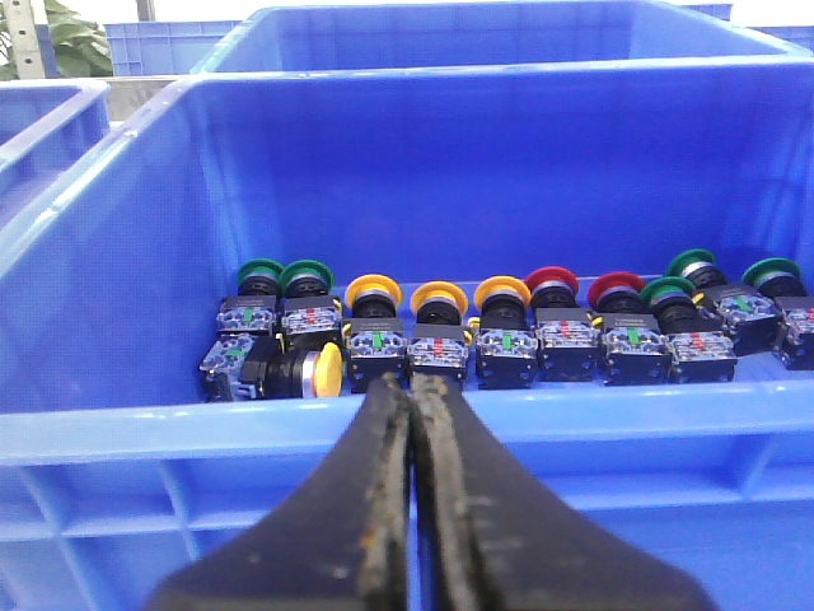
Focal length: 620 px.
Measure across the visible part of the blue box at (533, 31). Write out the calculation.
Actual span ≈ 42.9 cm
Opposite edges: (222, 41), (730, 26)
Span in pixels = sqrt((730 - 222)^2 + (41 - 26)^2) = 508 px
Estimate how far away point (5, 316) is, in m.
0.198
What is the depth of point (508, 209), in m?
0.450
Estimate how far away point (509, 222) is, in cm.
45.5
